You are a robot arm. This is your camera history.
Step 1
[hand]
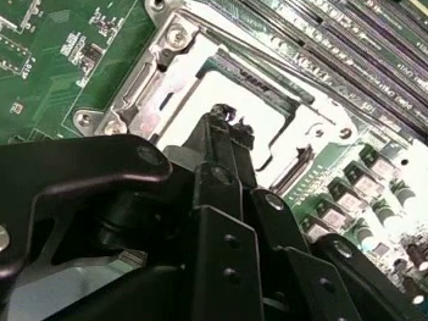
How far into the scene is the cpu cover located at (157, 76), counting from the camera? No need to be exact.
18cm

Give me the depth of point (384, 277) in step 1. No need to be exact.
12cm

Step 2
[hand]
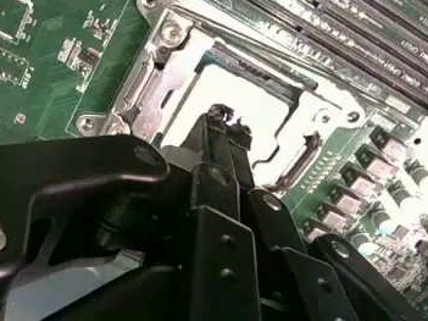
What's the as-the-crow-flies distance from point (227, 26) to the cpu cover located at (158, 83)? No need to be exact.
3cm

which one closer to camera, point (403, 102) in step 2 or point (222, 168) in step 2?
point (222, 168) in step 2

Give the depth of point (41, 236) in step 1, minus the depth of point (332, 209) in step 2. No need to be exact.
-13cm

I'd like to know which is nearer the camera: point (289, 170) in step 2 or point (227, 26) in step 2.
point (227, 26) in step 2

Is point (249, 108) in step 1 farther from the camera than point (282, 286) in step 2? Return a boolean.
true

